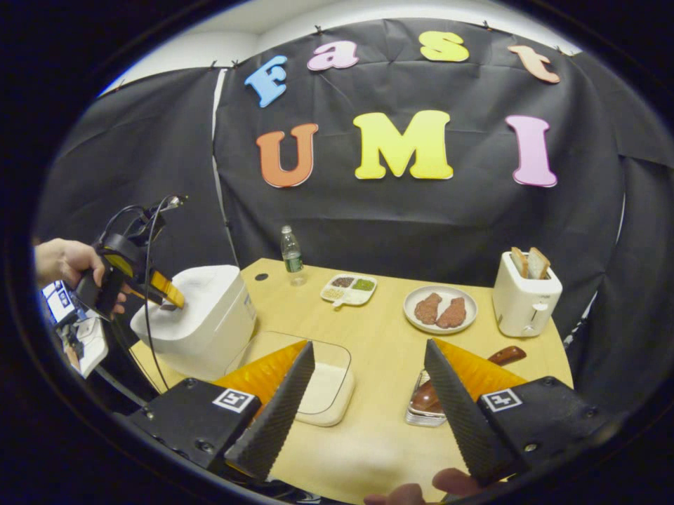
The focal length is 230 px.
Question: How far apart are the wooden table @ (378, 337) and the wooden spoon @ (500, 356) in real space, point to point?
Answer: 34.7 centimeters

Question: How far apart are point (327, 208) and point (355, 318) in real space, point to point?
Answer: 53.7 centimeters

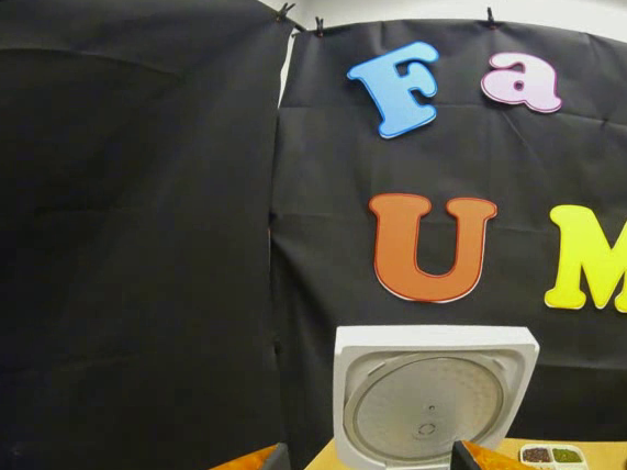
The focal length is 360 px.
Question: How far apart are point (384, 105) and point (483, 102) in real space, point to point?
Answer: 26.8 centimeters

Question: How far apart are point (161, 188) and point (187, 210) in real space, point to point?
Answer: 8.5 centimeters

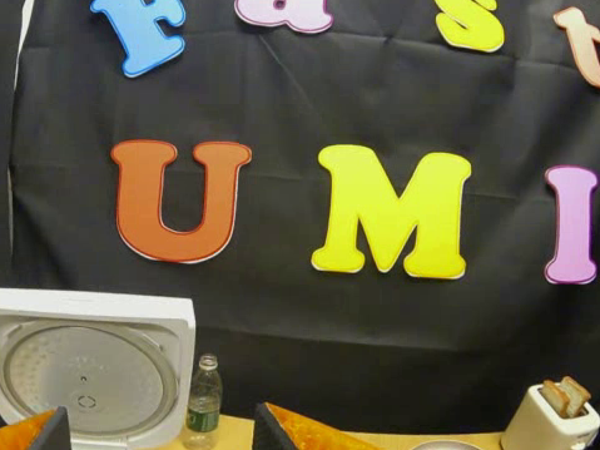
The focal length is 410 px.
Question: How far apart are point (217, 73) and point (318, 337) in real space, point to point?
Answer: 69.0 centimeters

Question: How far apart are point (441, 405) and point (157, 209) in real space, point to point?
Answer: 86.1 centimeters

